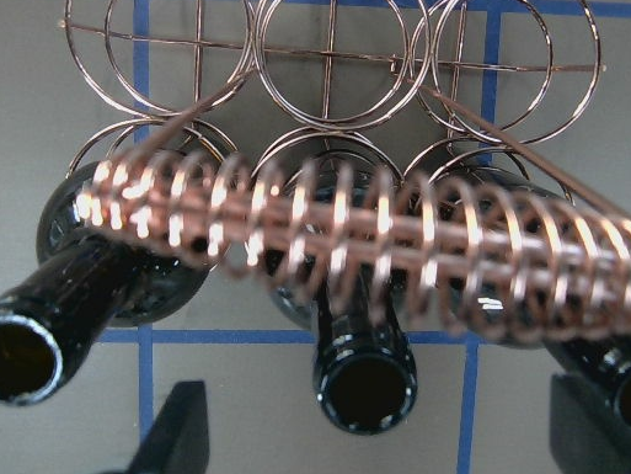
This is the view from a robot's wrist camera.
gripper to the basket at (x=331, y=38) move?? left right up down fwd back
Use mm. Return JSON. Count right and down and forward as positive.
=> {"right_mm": -13, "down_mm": -131, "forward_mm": 230}
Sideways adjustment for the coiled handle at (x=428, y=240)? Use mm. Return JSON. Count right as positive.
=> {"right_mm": 15}
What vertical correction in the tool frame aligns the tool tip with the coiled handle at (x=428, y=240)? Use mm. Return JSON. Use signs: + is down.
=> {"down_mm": -42}
